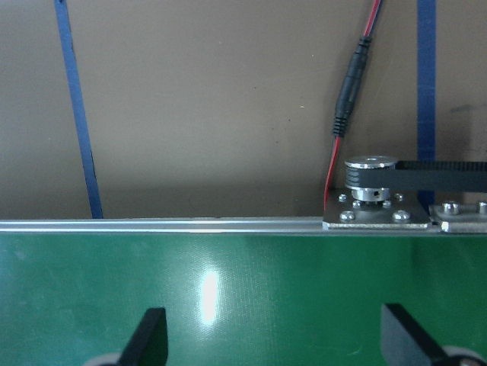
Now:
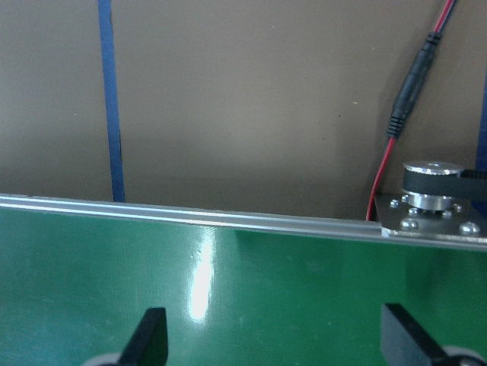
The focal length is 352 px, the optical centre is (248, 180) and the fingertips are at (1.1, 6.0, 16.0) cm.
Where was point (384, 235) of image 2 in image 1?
[325, 228]
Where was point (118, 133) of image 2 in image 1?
[90, 152]
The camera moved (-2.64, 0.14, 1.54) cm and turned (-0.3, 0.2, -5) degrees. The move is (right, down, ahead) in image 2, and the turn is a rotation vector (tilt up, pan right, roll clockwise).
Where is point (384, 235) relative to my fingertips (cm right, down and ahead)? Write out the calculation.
Same point in image 1: (325, 228)
Lens distortion: small
Without the rotation = (325, 228) rotated by (0.3, -0.2, 5) degrees = (319, 233)
Shift in x = 319 - 384 = -65 px
Pixels from centre = 319 - 248 = 71 px
Depth = (focal length · move right - pixels from centre · move ahead) / shift = (352 · (-2.64) - 71 · 1.54) / (-65) = (-929.28 - 109.34) / (-65) = -1038.62 / (-65) = 16.0 cm
Right of the camera = (x - centre x) · depth / focal length = (384 - 248) · 16.0 / 352 = 6.2 cm
Down from the camera = (y - centre y) · depth / focal length = (235 - 180) · 16.0 / 352 = 2.5 cm
Offset = (right, down, depth) - fingertips = (6.2, 2.5, 16.0) - (1.1, 6.0, 16.0) = (5.1, -3.5, 0.0) cm
If I closed now, would that point be between the fingertips? no
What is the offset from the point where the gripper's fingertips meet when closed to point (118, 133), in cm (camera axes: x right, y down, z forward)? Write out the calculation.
Same point in image 1: (90, 152)
Lens distortion: small
Without the rotation = (90, 152) rotated by (0.3, -0.2, 5) degrees = (92, 136)
Shift in x = 92 - 118 = -26 px
Pixels from centre = 92 - 248 = -156 px
Depth = (focal length · move right - pixels from centre · move ahead) / shift = (352 · (-2.64) - (-156) · 1.54) / (-26) = (-929.28 - (-240.24)) / (-26) = -689.04 / (-26) = 26.5 cm
Right of the camera = (x - centre x) · depth / focal length = (118 - 248) · 26.5 / 352 = -9.8 cm
Down from the camera = (y - centre y) · depth / focal length = (133 - 180) · 26.5 / 352 = -3.5 cm
Offset = (right, down, depth) - fingertips = (-9.8, -3.5, 26.5) - (1.1, 6.0, 16.0) = (-10.9, -9.5, 10.5) cm
If I closed now, would that point be between the fingertips? no
